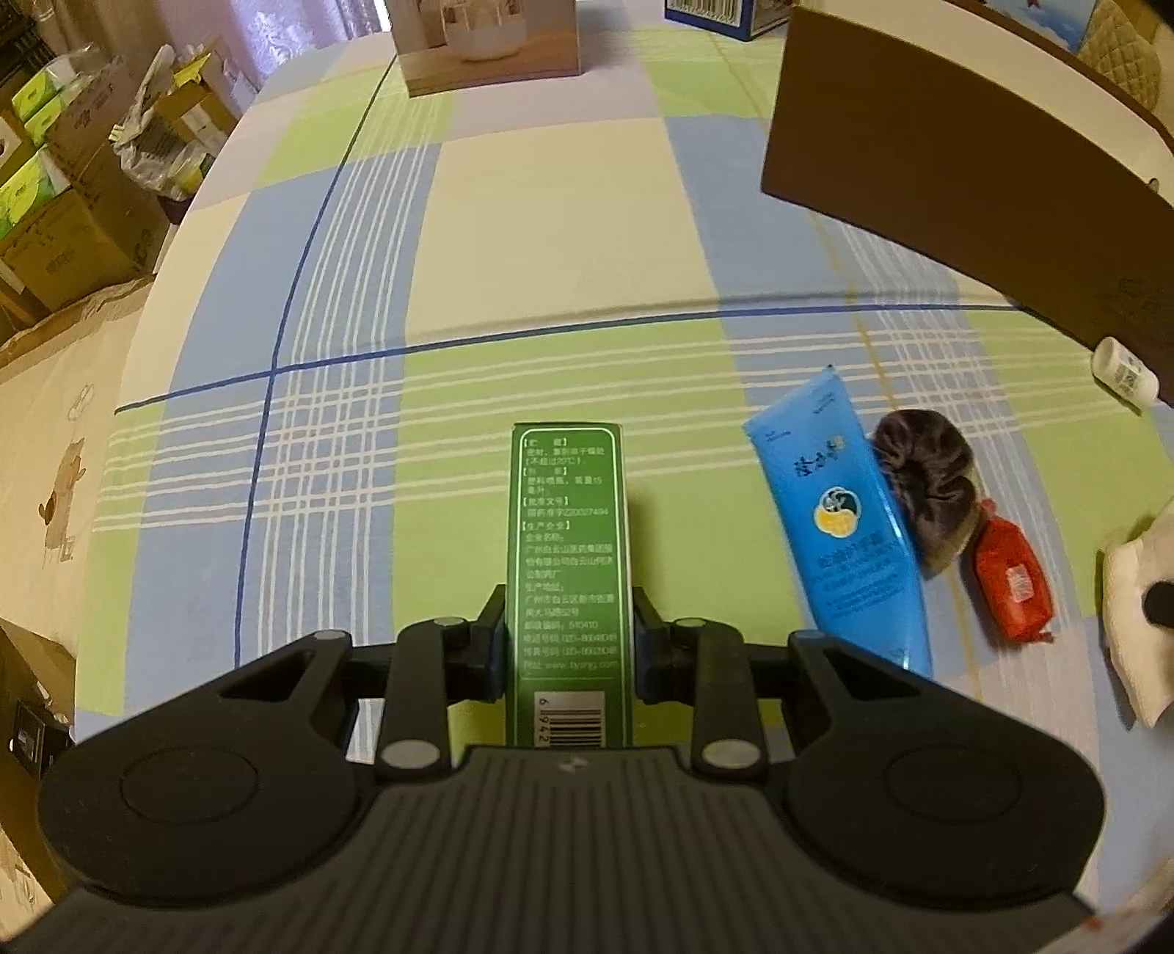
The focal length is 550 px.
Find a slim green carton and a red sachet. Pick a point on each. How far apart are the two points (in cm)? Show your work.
Slim green carton: pixel (569, 617), depth ≈ 12.2 cm
Red sachet: pixel (1012, 581), depth ≈ 14.9 cm
Difference in the image plane ≈ 16.2 cm
Depth difference = 14.9 − 12.2 = 2.7 cm
Distance = √(difference in the image plane² + depth difference²) = √(16.2² + 2.7²) = 16.4 cm
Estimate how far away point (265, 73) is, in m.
1.005
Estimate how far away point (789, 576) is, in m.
0.187
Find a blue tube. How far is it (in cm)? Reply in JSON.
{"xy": [853, 551], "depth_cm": 16.9}
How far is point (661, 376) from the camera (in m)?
0.226
